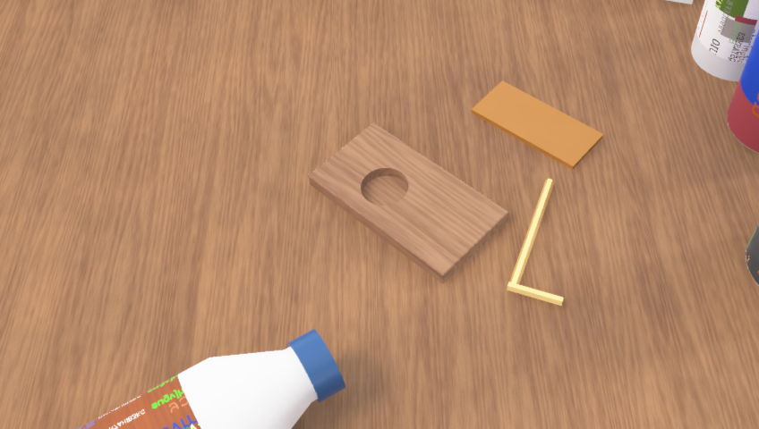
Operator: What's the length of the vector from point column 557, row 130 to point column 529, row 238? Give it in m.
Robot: Approximately 0.079 meters.
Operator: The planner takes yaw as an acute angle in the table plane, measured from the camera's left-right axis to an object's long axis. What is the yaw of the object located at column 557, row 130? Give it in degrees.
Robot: Approximately 42 degrees.
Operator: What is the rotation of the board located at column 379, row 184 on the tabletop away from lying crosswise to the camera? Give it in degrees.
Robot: Approximately 44 degrees.
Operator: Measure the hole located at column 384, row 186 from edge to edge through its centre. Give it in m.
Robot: Approximately 0.026 meters.
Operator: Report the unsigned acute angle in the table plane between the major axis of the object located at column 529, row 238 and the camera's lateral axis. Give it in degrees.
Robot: Approximately 68 degrees.
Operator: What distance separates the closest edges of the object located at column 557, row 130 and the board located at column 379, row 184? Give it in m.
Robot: Approximately 0.048 meters.
